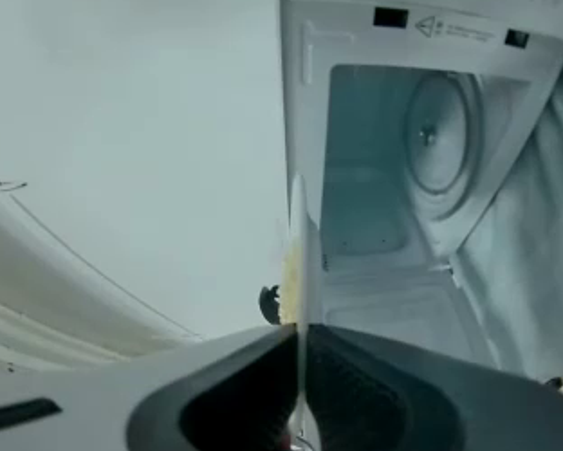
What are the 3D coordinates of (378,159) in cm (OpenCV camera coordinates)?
(19.3, -13.0, 51.2)

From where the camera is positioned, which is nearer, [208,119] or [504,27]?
[504,27]

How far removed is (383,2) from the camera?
117 millimetres

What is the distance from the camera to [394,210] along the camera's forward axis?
1.475 feet

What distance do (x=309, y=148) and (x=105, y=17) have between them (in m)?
0.545

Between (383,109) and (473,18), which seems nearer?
(473,18)

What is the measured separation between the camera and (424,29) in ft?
0.434

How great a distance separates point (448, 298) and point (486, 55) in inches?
12.23

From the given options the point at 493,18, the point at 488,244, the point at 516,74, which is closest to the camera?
the point at 493,18

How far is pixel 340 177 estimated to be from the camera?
0.508 m

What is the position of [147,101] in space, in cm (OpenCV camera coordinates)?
(-32.8, -28.7, 58.1)

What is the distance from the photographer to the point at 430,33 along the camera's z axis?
134 millimetres

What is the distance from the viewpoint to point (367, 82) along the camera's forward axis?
38.9 cm

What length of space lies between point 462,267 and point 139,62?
71.8 centimetres

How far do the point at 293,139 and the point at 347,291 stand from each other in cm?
23.3

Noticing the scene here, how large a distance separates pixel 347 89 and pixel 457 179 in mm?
233

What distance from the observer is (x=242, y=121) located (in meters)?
0.635

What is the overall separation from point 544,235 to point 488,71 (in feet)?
0.558

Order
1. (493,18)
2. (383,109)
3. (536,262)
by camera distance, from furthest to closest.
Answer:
(383,109), (536,262), (493,18)

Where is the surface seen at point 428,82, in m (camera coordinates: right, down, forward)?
(0.211, -0.203, 0.324)

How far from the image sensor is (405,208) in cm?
44.3

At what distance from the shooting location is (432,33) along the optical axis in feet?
0.439

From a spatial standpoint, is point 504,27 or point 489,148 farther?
point 489,148
